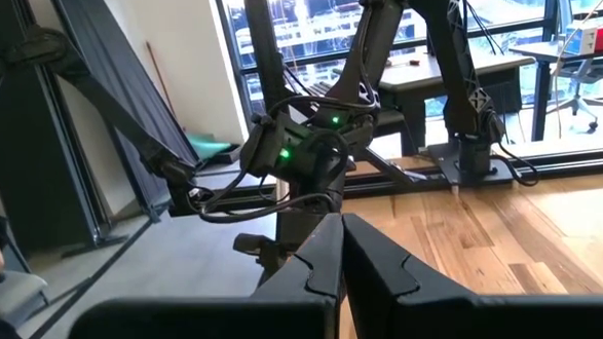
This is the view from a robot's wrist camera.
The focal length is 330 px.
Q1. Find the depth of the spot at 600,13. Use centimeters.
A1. ~275.2 centimeters

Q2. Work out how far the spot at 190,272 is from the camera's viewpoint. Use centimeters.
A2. ~193.6 centimeters

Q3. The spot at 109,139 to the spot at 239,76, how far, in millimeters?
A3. ~1469 millimeters

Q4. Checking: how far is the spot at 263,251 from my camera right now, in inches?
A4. ~15.3 inches

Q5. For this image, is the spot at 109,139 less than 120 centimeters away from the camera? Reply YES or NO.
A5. NO

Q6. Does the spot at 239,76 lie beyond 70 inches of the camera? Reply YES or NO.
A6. YES

